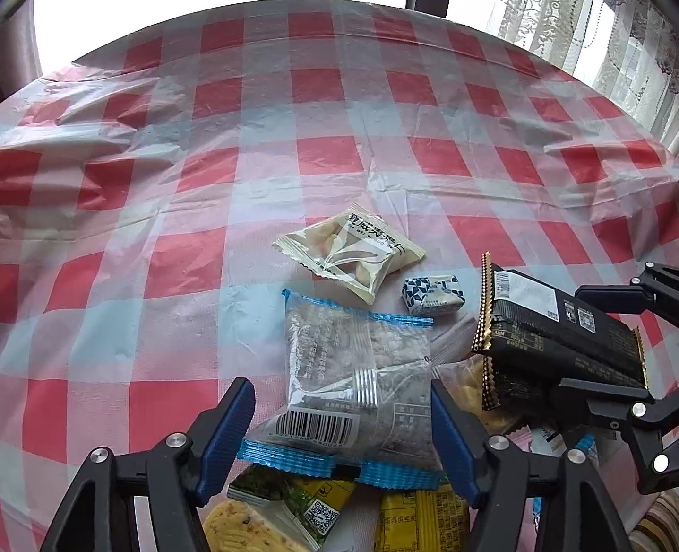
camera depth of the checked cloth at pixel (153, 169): 0.232 meters
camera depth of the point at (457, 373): 0.128 meters
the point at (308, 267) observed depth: 0.151 meters
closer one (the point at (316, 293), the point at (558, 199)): the point at (316, 293)
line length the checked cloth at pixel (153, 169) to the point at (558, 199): 0.440 meters
